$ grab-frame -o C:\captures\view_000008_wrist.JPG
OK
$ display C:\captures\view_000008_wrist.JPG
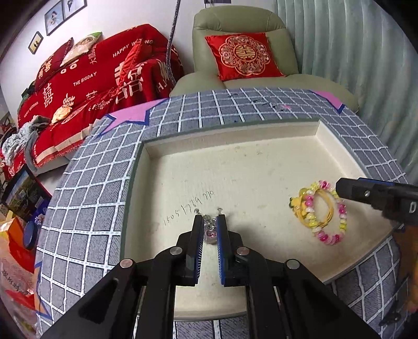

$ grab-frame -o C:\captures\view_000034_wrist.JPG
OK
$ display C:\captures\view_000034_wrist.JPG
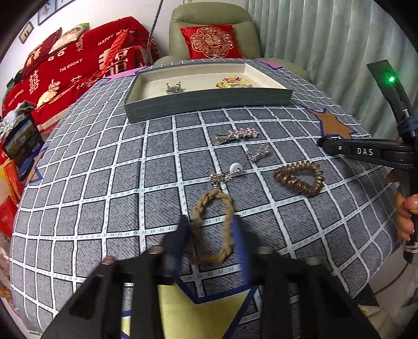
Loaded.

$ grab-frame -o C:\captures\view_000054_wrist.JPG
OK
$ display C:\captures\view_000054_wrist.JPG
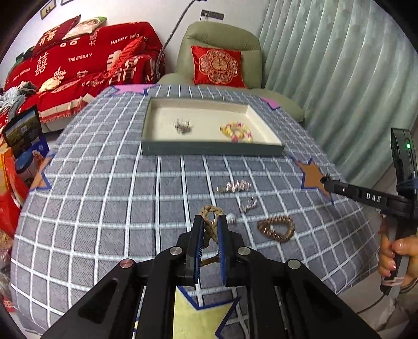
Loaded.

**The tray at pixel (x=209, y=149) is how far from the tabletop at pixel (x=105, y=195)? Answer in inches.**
The vector from the tabletop at pixel (x=105, y=195) to the tray at pixel (x=209, y=149) has a length of 7.5 inches.

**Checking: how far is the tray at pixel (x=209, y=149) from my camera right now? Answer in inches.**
The camera is separated from the tray at pixel (x=209, y=149) by 11.2 inches.

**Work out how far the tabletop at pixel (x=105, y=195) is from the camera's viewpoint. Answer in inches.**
The range from the camera to the tabletop at pixel (x=105, y=195) is 7.7 inches.

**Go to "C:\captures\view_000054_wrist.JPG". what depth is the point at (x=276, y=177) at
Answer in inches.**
Relative to the camera, the point at (x=276, y=177) sits at a depth of 11.6 inches.

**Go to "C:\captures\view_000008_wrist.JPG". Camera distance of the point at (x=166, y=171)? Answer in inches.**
The point at (x=166, y=171) is at a depth of 8.4 inches.

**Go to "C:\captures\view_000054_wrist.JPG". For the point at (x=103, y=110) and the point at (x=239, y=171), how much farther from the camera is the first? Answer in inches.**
The point at (x=103, y=110) is more remote from the camera than the point at (x=239, y=171) by 2.7 inches.

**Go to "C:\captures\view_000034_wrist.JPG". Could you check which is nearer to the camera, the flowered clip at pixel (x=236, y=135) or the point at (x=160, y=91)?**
Of the flowered clip at pixel (x=236, y=135) and the point at (x=160, y=91), the shallower in depth is the flowered clip at pixel (x=236, y=135).

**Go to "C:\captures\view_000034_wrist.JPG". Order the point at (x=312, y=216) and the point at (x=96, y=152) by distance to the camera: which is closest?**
Of the point at (x=312, y=216) and the point at (x=96, y=152), the camera is closer to the point at (x=312, y=216).

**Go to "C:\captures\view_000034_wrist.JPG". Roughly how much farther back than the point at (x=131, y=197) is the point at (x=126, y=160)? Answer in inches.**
Relative to the camera, the point at (x=126, y=160) is deeper than the point at (x=131, y=197) by 1.2 inches.

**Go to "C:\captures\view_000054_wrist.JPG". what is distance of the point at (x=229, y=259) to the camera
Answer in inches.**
The distance from the camera to the point at (x=229, y=259) is 2.7 inches.

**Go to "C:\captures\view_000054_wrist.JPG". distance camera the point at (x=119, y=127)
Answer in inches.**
The camera is separated from the point at (x=119, y=127) by 12.1 inches.

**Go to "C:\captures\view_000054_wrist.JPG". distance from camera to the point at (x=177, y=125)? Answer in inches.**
The point at (x=177, y=125) is at a depth of 12.7 inches.

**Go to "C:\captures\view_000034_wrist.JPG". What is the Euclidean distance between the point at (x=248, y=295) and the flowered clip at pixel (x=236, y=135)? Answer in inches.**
The straight-line distance between the point at (x=248, y=295) and the flowered clip at pixel (x=236, y=135) is 6.7 inches.

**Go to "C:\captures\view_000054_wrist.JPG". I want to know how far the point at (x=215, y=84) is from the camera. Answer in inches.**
The z-distance from the camera to the point at (x=215, y=84) is 40.4 inches.

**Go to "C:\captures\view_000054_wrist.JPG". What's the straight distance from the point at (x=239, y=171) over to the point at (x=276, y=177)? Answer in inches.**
The vector from the point at (x=239, y=171) to the point at (x=276, y=177) has a length of 3.1 inches.

